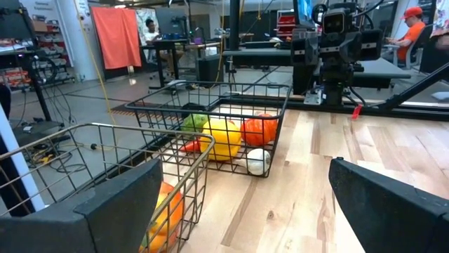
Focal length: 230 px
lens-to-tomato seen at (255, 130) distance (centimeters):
47.5
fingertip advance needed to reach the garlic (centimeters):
25.5
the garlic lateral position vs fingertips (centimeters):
right: 4.3
